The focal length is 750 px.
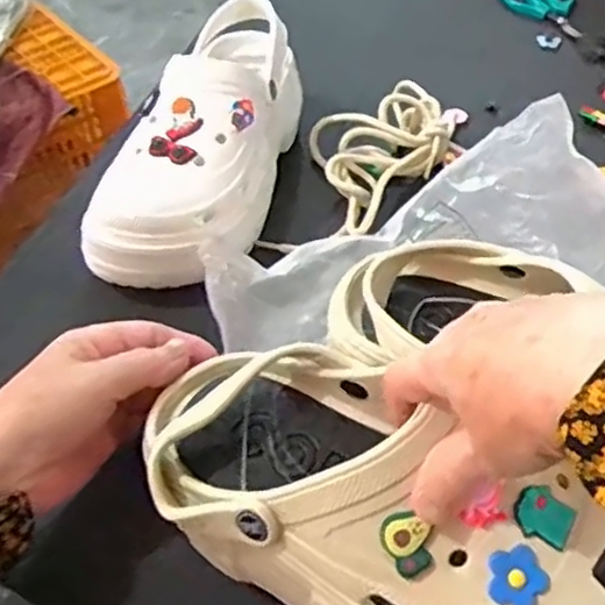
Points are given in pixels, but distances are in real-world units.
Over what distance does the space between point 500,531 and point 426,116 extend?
39.0 centimetres

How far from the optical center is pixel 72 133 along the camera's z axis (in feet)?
5.324

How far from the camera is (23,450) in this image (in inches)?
15.02

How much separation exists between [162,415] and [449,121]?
37.6 cm

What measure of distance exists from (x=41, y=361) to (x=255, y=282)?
0.493 ft

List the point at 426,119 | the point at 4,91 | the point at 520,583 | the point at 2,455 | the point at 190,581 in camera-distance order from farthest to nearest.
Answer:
the point at 4,91, the point at 426,119, the point at 190,581, the point at 2,455, the point at 520,583

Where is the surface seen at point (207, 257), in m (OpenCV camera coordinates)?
(-0.059, -0.030, 0.486)

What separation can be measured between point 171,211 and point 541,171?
0.268 m

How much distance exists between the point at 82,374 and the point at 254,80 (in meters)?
0.251

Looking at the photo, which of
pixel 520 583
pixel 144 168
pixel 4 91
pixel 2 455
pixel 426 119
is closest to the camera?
pixel 520 583

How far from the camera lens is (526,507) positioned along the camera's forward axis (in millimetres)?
326

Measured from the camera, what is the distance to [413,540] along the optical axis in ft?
1.066

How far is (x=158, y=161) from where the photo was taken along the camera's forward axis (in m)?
0.512

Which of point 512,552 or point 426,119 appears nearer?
point 512,552

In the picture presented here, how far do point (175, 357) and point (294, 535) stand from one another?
12.4 cm

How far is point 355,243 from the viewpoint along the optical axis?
551 mm

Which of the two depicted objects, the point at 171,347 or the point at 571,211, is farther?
the point at 571,211

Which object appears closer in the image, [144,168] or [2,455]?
[2,455]

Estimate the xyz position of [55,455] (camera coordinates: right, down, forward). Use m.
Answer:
(-0.118, 0.071, 0.391)

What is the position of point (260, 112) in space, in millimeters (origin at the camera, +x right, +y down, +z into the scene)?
(-31, -141, 544)

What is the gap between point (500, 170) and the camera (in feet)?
1.751

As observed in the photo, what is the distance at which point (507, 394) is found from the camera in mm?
249

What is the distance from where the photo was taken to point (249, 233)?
1.766ft
